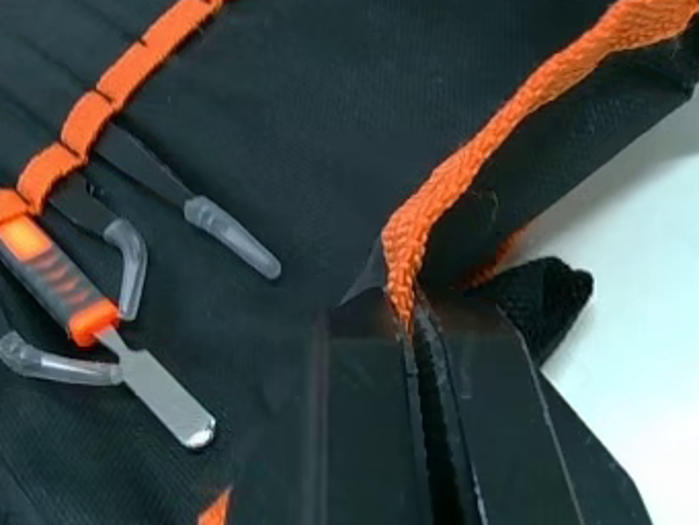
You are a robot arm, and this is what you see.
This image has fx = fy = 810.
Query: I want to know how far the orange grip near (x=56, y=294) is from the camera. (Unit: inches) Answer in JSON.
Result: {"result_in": 5.7}
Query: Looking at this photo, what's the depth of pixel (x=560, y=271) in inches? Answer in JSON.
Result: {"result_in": 4.9}
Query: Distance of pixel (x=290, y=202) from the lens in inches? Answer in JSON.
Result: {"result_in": 5.9}
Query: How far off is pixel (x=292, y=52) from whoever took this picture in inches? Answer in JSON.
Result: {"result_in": 6.7}
